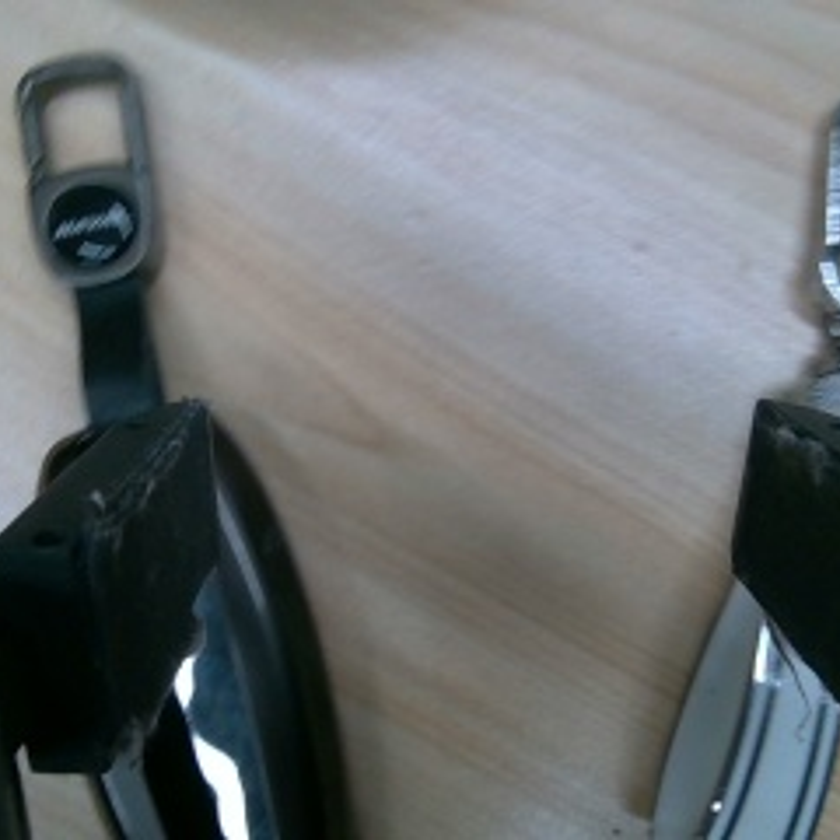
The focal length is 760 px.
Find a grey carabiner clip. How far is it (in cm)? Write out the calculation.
Pixel: (92, 215)
Opposite edges: (29, 177), (147, 164)
Apparent size = √((147 - 29)² + (177 - 164)²) = 119 px
Physical size ≈ 2.1 cm
Depth = focal length · physical size / apparent size = 760 · 2.1 / 119 = 13.4 cm
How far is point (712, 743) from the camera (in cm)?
13.0
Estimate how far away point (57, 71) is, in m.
0.14
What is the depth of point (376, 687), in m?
0.13
